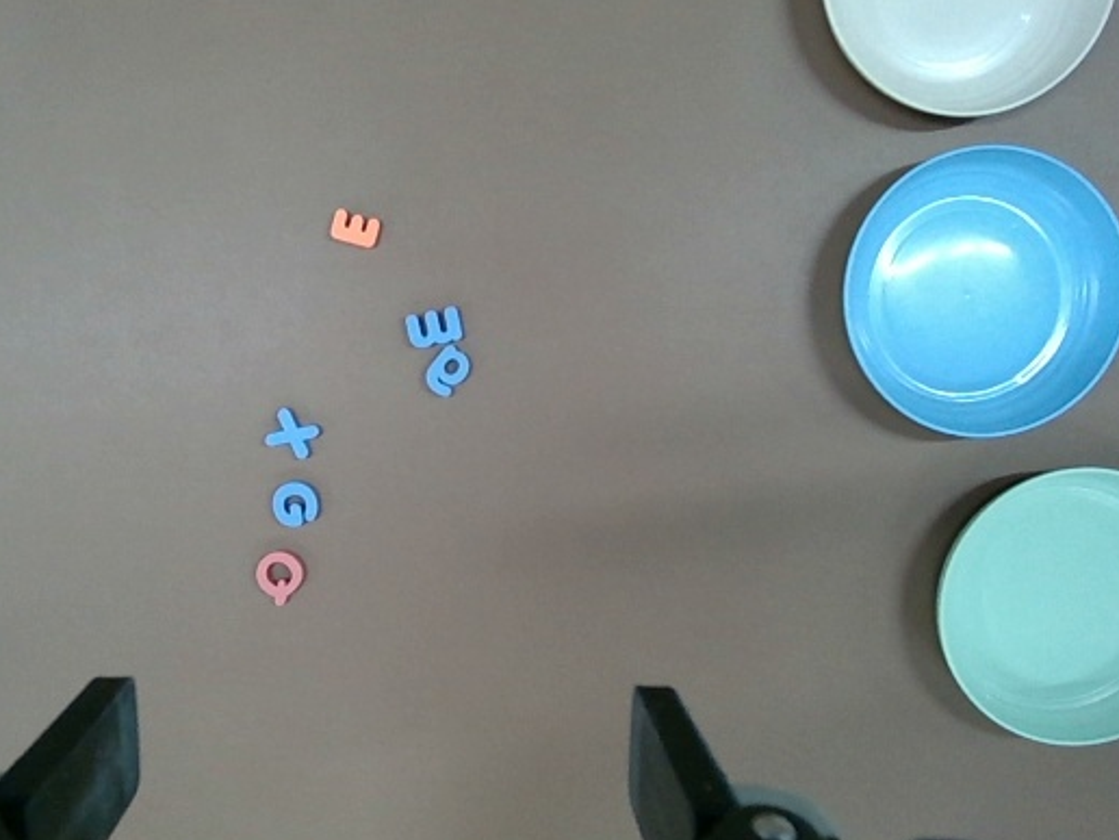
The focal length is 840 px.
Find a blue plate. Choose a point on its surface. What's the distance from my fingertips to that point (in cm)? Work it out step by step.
Where the fingertips would meet: at (385, 726), depth ≈ 16.4 cm
Blue plate: at (987, 259), depth ≈ 58.5 cm
Forward = object depth - fingertip depth = 58.5 - 16.4 = 42.1 cm
Right of the fingertips ≈ 39.6 cm
Down from the fingertips ≈ -16.7 cm
Distance = √(forward² + right² + down²) = √(42.1² + 39.6² + (-16.7)²) = 60.2 cm
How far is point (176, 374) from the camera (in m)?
0.595
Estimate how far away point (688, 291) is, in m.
0.592
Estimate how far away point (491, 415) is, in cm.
59.8
